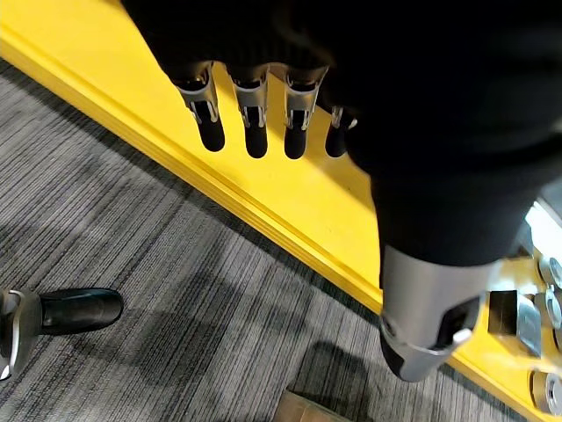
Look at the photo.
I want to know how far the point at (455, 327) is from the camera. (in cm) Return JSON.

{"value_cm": 8.8}

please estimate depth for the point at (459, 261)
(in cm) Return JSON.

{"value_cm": 7.5}

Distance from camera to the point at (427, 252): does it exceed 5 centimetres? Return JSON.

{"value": true}

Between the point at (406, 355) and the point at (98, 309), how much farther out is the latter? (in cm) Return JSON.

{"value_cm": 36.2}

